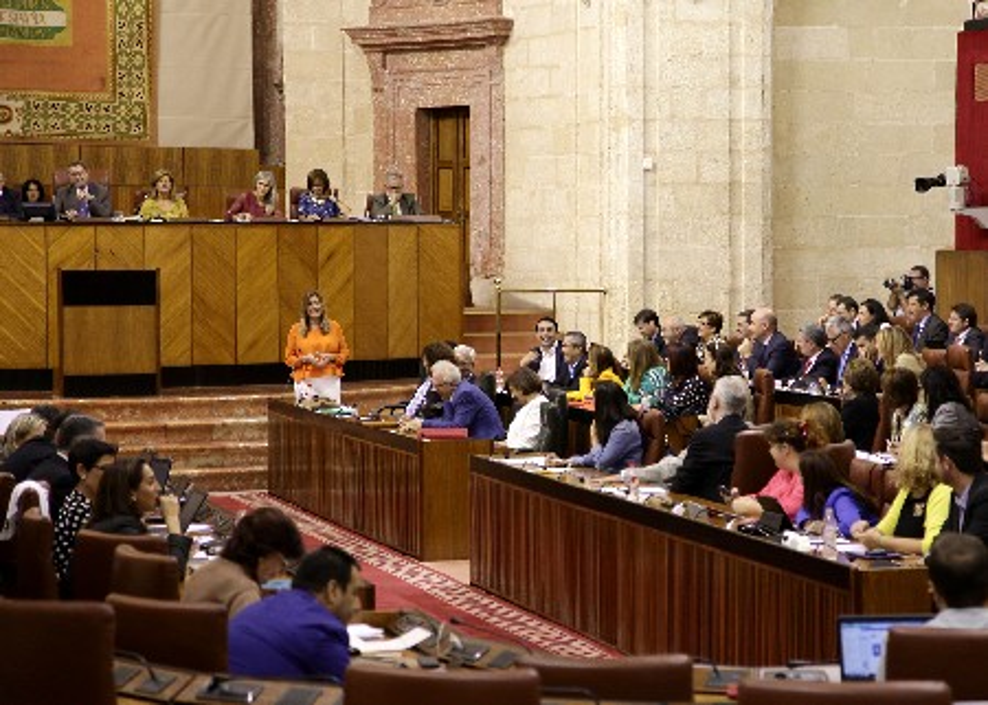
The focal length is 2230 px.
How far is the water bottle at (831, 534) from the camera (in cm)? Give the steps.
Opposite edges: (828, 508), (831, 558)
Real size: about 18.6 cm
Apparent size = sqrt((831 - 828)^2 + (558 - 508)^2) = 50 px
Distance = focal length * real size / apparent size = 2230 * 18.6 / 50 = 829.6 cm
